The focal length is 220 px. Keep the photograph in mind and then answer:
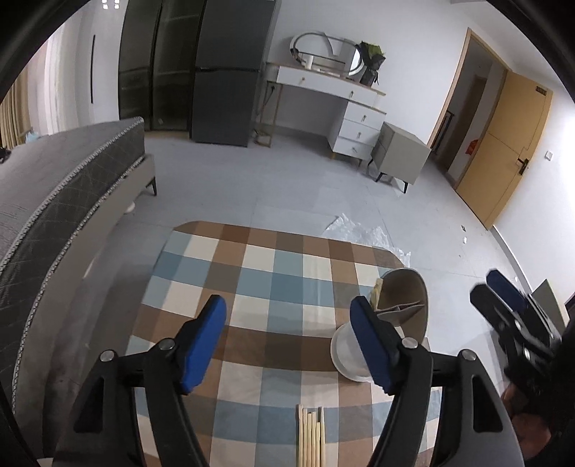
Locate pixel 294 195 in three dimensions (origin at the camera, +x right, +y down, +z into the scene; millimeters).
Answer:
(45, -292, 1282)

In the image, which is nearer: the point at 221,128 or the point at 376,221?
the point at 376,221

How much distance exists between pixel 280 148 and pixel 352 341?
1747mm

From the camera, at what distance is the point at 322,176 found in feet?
5.048

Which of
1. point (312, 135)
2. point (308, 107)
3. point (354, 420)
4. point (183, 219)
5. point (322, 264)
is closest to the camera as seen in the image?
point (354, 420)

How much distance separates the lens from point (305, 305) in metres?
0.399

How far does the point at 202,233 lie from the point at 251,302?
19.8 cm

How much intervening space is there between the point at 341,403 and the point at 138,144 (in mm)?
1140

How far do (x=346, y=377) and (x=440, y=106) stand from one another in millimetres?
2569

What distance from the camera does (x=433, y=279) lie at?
1.029m

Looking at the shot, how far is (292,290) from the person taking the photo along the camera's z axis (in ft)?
1.366

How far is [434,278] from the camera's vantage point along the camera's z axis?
103.4 centimetres

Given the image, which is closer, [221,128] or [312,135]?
[221,128]

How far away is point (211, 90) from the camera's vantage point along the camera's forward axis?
124.7 cm

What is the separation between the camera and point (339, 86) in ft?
4.192

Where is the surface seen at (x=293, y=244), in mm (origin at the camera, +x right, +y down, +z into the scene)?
(14, -2, 500)

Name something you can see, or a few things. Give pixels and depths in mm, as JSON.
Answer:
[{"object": "checked cloth", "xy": [252, 287], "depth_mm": 401}]

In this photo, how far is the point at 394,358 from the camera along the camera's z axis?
0.217ft
